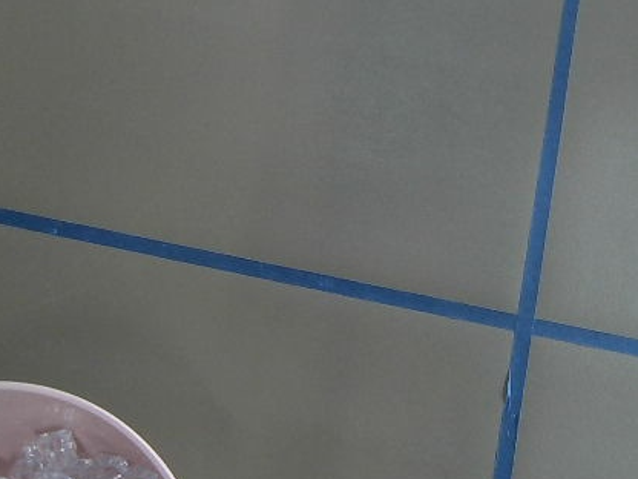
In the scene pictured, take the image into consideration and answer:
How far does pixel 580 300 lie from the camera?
42.3 centimetres

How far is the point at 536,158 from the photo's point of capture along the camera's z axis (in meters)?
0.449

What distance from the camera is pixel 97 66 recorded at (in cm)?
47.1

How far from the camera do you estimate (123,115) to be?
18.15 inches

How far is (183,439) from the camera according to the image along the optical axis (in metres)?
0.403

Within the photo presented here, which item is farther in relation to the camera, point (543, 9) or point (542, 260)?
point (543, 9)

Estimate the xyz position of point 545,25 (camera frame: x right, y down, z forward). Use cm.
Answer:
(15.2, -14.4, 47.6)

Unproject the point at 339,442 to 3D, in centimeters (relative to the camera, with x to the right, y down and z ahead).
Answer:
(1.2, 11.6, 40.2)

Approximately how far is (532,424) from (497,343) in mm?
50

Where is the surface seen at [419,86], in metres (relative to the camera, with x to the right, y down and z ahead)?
(0.066, -0.100, 0.465)

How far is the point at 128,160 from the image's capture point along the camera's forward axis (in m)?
0.452

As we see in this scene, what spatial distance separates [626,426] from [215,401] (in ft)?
0.778

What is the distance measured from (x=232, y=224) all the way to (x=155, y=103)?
0.097 m

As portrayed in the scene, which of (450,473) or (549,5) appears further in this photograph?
(549,5)

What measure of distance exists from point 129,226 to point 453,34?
0.246 m

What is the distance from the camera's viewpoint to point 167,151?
45.4cm

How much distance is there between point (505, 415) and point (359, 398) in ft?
0.277

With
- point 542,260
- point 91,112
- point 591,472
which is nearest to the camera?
point 591,472

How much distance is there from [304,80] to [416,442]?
23.8 centimetres

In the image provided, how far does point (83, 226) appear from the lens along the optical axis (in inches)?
17.32

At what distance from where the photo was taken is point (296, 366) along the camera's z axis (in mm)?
414

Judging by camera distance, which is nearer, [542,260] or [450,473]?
[450,473]

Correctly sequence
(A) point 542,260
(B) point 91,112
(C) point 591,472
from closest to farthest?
(C) point 591,472 < (A) point 542,260 < (B) point 91,112
